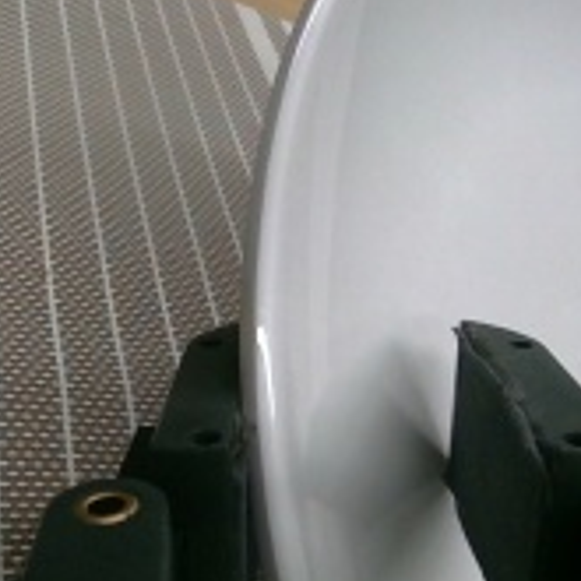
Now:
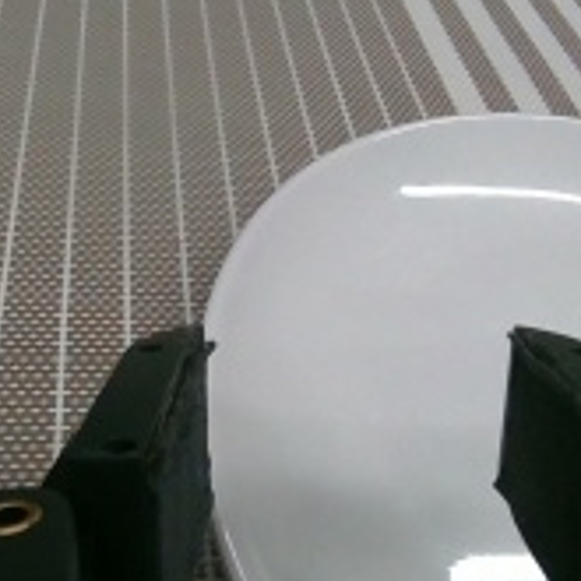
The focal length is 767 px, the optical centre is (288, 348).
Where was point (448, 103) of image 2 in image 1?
hidden
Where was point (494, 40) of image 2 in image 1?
hidden
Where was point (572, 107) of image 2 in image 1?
hidden
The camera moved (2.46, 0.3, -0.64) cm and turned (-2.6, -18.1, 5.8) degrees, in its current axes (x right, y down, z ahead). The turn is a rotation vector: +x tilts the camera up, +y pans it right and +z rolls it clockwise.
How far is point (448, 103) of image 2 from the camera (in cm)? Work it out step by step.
Same point in image 1: hidden, so can't triangulate
Depth ≈ 24.2 cm
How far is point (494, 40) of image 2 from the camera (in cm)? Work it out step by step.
Same point in image 1: hidden, so can't triangulate
Depth ≈ 27.7 cm
